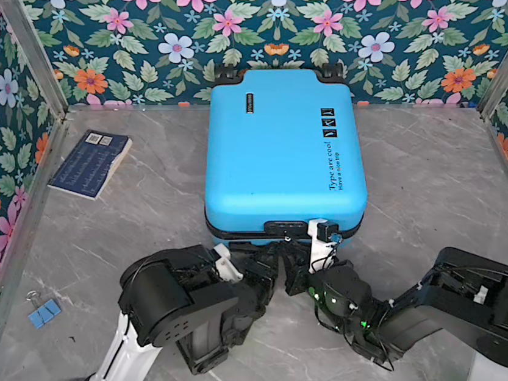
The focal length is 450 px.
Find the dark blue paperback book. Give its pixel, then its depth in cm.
(84, 173), 107.5 cm
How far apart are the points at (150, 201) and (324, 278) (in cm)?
49.3
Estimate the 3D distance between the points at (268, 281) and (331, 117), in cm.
34.5
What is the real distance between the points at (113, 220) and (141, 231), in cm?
7.3
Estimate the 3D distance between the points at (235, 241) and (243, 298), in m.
0.178
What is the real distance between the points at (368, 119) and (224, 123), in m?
0.468
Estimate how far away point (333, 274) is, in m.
0.703
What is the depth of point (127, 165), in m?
1.104
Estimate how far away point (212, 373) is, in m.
0.809
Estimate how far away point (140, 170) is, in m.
1.100
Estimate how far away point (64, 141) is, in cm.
117.4
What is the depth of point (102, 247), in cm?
96.3
